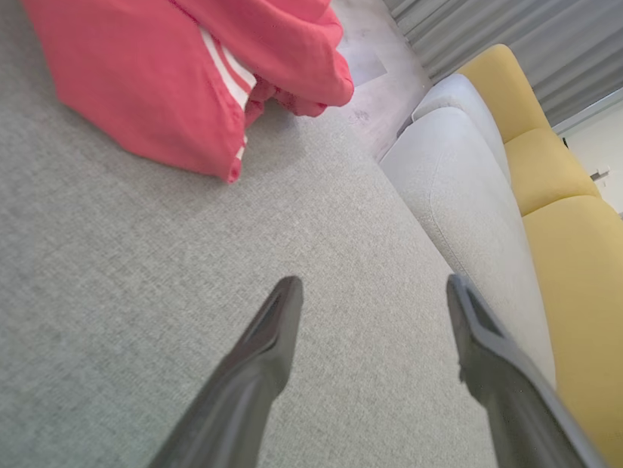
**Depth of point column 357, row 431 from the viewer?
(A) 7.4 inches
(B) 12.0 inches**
A

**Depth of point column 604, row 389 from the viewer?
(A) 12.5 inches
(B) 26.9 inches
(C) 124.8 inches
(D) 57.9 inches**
B

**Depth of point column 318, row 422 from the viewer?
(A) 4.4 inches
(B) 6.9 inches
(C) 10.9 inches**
B

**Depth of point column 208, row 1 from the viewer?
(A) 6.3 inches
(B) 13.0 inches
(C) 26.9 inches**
A

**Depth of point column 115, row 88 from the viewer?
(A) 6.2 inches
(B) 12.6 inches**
A

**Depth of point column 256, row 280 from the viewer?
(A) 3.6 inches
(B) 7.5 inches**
B

